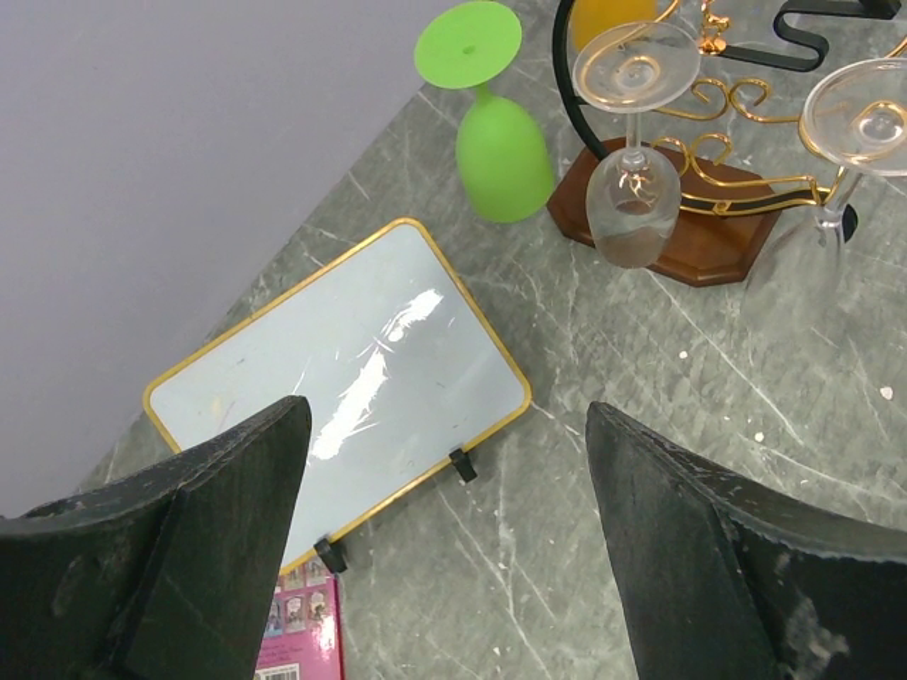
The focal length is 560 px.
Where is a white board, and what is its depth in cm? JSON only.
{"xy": [407, 378], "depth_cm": 50.6}
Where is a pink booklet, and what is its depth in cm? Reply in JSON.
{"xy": [301, 645], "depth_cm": 50.3}
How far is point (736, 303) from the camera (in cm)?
51.9
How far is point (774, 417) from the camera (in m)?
0.471
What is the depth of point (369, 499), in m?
0.507
